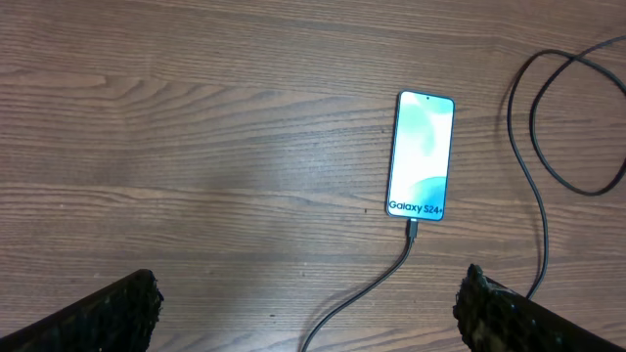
**How long would a straight line from the spot at pixel 202,64 to the spot at pixel 470,79 be?
1) 0.158 metres
2) 0.107 metres
3) 0.233 metres
4) 0.344 metres**
4

**Range to the spot at pixel 555,111?
1) 0.439 metres
2) 0.282 metres
3) 0.683 metres
4) 0.182 metres**
1

**Assess if the spot at pixel 585,317 is at a larger distance from the camera than the spot at pixel 203,42.
1) No
2) Yes**
2

**I want to know how far the spot at pixel 202,64 is from the camera.
1) 0.075 metres
2) 0.127 metres
3) 0.371 metres
4) 0.217 metres**
3

**how far away is the spot at pixel 470,79 from the camera in this shot
1) 0.863 metres
2) 0.206 metres
3) 0.422 metres**
3

**Depth to the spot at pixel 473,256, please.
1) 0.160 metres
2) 0.256 metres
3) 0.411 metres
4) 0.659 metres**
3

**What's the range from the camera to the spot at pixel 543,67?
1) 1.172 metres
2) 0.439 metres
3) 0.718 metres
4) 0.269 metres**
2

